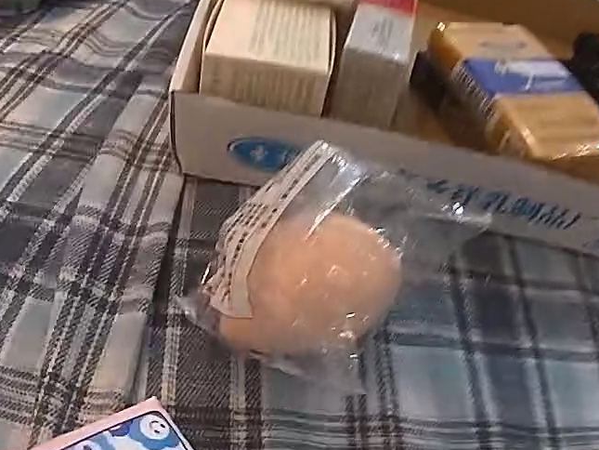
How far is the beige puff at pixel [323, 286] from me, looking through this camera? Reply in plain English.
Roughly 0.144 m from the viewpoint.
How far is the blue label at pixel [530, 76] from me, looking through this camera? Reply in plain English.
Roughly 0.202 m from the viewpoint.
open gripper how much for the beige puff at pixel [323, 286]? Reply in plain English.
0.037 m or so.
